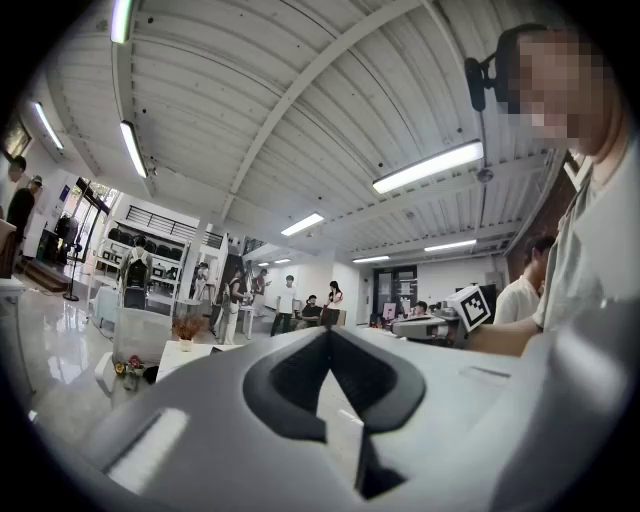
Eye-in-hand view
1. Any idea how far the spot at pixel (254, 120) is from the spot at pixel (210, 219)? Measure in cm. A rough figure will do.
303 centimetres
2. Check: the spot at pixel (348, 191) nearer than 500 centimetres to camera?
yes
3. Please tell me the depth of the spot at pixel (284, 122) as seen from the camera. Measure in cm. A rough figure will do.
129 centimetres
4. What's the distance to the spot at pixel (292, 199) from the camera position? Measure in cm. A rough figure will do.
269 centimetres
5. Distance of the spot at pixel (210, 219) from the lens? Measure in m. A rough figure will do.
3.31 metres
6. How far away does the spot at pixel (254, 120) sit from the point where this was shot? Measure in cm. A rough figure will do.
125 centimetres
